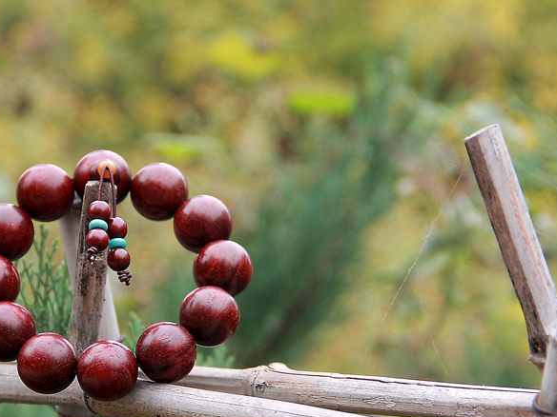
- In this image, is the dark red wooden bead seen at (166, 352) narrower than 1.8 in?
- Yes.
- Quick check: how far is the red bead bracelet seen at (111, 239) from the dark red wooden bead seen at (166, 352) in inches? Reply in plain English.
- Estimated: 1.6 in.
